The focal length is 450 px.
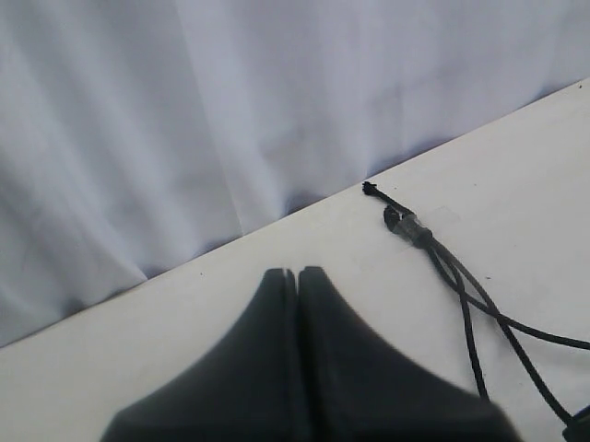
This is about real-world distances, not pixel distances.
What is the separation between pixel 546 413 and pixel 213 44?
43.7 cm

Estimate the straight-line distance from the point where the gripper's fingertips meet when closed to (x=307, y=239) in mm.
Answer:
456

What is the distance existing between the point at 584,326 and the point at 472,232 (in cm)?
14.8

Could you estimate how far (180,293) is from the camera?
54.6 centimetres

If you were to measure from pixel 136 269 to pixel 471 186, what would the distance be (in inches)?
17.20

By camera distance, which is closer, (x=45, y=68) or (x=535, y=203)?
(x=45, y=68)

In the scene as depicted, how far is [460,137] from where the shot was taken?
67.5 cm

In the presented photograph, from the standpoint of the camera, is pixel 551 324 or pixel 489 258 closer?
pixel 551 324

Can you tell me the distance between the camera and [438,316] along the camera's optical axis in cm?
46.5

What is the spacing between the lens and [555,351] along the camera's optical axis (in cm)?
41.8

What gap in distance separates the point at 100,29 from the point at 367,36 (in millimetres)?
277

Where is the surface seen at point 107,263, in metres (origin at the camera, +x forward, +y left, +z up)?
(0.517, 0.211, -0.072)

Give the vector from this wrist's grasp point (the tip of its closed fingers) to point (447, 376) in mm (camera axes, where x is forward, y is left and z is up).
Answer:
(301, -140, -130)

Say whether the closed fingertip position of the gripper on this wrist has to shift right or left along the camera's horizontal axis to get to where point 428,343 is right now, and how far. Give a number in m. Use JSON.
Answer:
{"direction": "right", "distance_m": 0.130}

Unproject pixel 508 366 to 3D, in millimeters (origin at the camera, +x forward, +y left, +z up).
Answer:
(414, -194, -151)

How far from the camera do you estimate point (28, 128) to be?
0.392m

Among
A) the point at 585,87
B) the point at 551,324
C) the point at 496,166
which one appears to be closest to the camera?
the point at 551,324

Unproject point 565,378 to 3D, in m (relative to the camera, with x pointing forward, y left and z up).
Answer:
(0.398, -0.236, -0.154)

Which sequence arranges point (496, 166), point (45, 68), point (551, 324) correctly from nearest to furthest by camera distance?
point (45, 68)
point (551, 324)
point (496, 166)

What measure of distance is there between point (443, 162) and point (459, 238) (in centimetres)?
14.6

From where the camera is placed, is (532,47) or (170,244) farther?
(532,47)

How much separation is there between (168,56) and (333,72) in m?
0.186

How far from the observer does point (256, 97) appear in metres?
0.492

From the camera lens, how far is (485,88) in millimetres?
649

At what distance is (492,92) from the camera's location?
0.659 metres

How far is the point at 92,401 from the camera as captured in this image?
1.520ft

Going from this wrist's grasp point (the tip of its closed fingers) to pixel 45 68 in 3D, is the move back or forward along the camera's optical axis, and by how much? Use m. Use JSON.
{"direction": "forward", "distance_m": 0.266}
